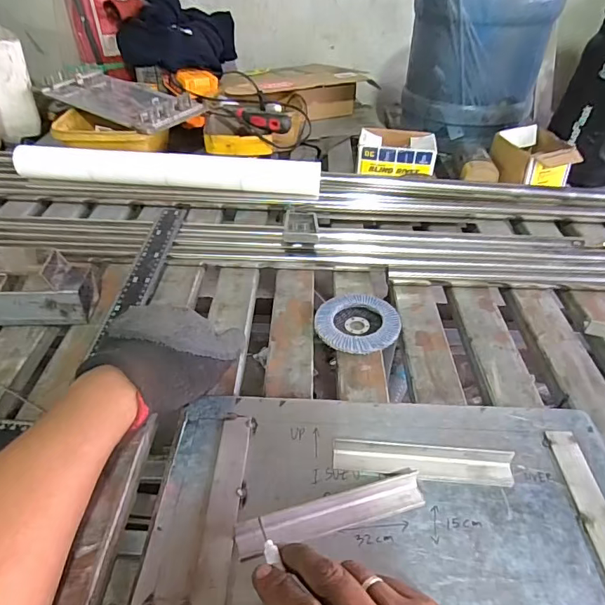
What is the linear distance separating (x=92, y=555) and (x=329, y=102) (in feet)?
3.231

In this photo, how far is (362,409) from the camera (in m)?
0.433

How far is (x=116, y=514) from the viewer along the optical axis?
13.92 inches

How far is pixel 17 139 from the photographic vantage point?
0.903m

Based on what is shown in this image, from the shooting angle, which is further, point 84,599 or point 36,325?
point 36,325

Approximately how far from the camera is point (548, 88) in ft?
2.993

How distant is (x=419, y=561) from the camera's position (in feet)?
1.071

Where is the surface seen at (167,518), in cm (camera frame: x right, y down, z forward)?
(-10.5, 16.8, 34.7)

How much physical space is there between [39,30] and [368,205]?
0.958m

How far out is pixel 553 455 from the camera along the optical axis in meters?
0.395

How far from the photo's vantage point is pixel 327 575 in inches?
10.41

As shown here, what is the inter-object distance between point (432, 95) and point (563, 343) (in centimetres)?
57.9

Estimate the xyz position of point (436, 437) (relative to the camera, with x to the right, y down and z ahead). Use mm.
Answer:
(121, 123, 408)

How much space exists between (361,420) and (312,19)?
3.545 feet

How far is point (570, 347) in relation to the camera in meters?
0.511

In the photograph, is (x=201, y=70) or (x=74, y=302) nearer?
(x=74, y=302)

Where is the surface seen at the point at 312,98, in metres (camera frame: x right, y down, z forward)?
(0.023, -0.455, 1.026)

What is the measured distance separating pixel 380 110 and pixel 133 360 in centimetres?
110.3

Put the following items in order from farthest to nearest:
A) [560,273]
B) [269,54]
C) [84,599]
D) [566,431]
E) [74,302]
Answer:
[269,54], [560,273], [74,302], [566,431], [84,599]

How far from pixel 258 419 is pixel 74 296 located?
0.249 meters

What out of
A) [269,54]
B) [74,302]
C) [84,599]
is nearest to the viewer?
[84,599]

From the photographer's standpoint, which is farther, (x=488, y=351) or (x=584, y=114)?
(x=584, y=114)

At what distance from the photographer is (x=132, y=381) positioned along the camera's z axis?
0.350 m
